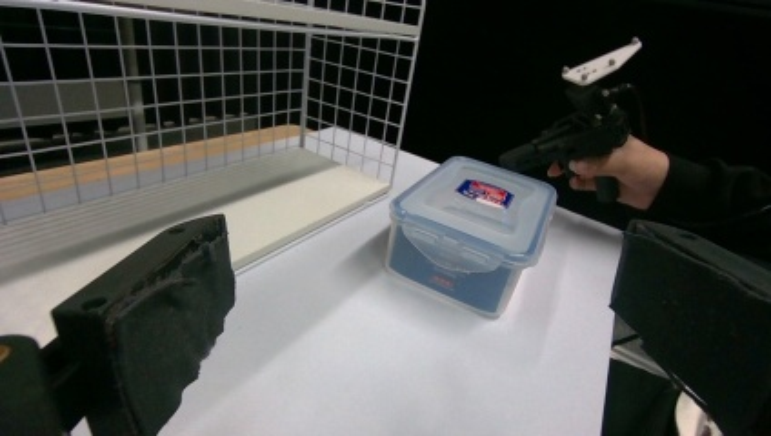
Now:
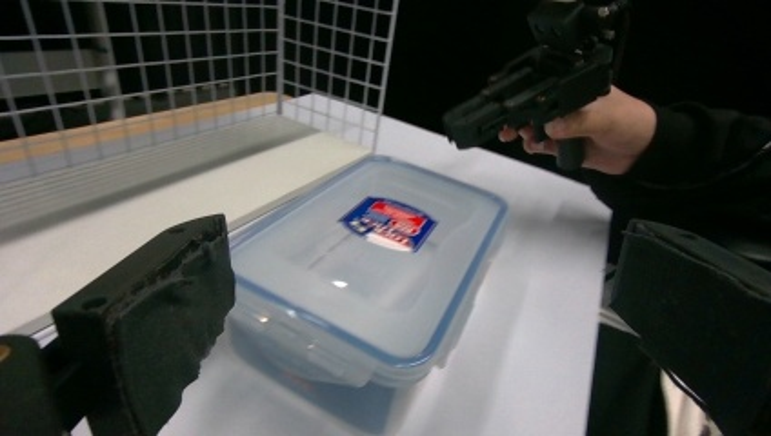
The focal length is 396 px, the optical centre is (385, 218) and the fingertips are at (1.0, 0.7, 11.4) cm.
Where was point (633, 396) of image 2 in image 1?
[649, 428]
